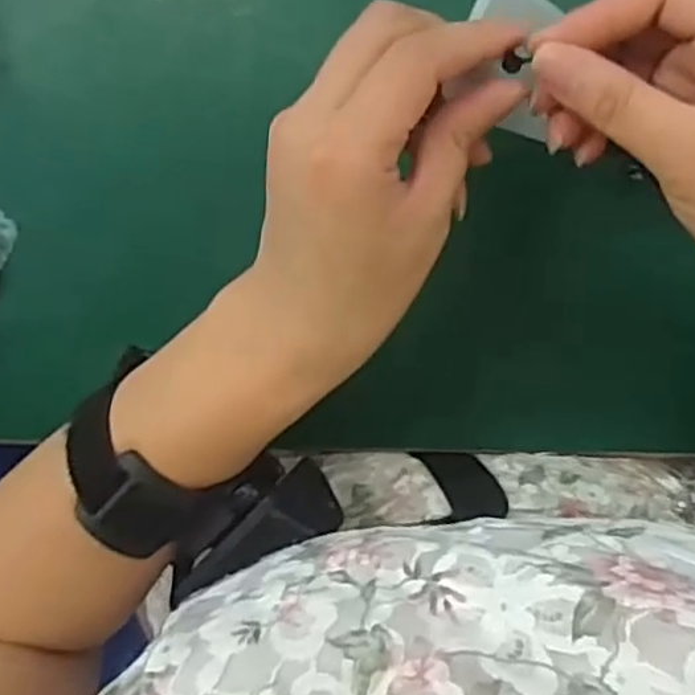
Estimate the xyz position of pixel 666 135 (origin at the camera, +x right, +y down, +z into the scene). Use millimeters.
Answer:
(95, -63, 218)

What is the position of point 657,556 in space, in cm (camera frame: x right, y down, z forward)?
(9.2, 5.9, 23.6)

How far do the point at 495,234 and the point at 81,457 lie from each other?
0.259 meters

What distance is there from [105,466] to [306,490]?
73mm

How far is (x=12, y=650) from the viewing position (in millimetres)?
305

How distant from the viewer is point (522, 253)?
0.451m

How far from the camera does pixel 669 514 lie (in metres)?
0.345

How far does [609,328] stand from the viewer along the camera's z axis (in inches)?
17.66

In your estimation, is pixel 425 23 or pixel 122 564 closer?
pixel 425 23

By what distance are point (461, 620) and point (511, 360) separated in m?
0.253

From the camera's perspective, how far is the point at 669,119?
21.5 cm

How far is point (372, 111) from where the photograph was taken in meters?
0.216

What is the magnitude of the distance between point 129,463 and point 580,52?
200mm

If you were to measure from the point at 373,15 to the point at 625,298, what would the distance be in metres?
0.275

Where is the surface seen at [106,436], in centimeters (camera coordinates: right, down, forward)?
(-8.1, 2.7, 28.9)

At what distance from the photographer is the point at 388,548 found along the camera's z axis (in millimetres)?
252

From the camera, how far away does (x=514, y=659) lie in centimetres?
21.8

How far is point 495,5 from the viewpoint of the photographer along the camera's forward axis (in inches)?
9.21

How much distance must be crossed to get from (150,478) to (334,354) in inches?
3.13
